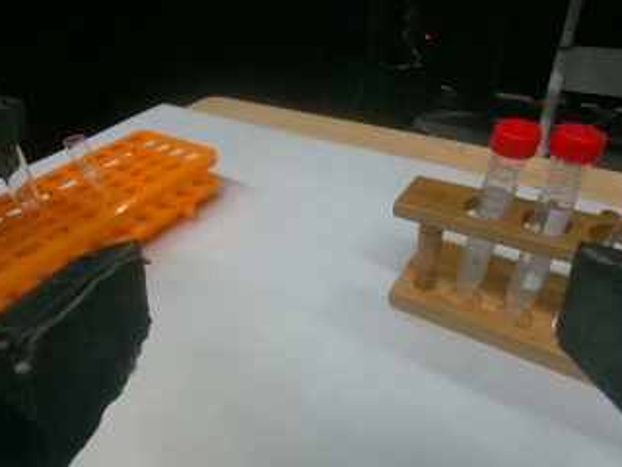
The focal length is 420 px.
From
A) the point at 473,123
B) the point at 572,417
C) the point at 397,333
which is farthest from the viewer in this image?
the point at 473,123

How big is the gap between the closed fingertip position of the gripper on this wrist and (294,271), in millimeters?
215

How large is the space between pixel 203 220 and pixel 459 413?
0.268 m

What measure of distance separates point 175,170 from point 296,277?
15.3 cm

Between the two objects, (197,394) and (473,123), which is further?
(473,123)

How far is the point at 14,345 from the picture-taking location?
5.6cm

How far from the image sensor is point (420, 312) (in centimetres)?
27.4

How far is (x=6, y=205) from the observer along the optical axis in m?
0.354

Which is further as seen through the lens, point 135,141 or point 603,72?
point 603,72

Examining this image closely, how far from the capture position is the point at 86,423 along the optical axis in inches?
2.68

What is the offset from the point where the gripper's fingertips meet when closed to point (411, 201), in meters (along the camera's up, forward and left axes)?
(0.026, 0.123, -0.048)

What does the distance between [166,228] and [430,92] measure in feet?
6.314

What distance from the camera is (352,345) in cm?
26.6

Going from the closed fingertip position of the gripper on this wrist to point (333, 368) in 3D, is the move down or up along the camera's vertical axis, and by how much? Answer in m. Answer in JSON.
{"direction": "down", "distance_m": 0.073}

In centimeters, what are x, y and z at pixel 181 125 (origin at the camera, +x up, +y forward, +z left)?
(14.9, 57.9, 17.8)

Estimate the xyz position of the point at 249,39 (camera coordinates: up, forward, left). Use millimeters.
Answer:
(716, 1554, 226)

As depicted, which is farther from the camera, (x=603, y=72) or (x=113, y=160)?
(x=603, y=72)

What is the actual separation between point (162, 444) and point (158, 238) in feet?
0.636

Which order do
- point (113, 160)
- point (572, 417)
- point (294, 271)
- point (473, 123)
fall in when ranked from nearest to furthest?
point (572, 417)
point (294, 271)
point (113, 160)
point (473, 123)

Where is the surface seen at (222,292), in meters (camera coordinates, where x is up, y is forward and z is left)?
(-0.044, 0.314, 0.066)

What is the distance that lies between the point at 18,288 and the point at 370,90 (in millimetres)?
1497

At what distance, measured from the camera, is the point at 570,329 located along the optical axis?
0.258 ft

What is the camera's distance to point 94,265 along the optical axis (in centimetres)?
7.6

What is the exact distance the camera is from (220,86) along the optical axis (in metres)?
1.611

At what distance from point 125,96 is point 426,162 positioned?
110.1cm

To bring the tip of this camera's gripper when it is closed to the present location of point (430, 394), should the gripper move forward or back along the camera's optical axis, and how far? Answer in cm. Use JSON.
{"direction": "forward", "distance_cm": 12.3}

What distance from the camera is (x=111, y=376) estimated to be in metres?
0.075
